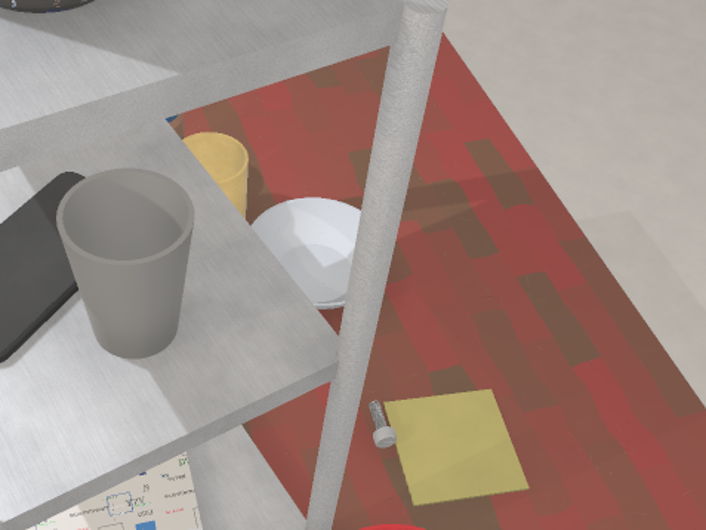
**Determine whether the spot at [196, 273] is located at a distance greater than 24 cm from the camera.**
Yes.

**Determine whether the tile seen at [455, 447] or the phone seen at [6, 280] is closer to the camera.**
phone

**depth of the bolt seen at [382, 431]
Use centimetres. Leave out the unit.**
79.5

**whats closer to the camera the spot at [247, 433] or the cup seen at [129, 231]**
cup seen at [129, 231]

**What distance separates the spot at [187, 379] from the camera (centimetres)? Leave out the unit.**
52.6

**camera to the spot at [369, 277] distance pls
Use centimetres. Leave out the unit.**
48.7

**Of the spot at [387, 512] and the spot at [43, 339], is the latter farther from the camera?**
No.

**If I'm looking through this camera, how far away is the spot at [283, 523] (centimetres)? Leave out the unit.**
72.9

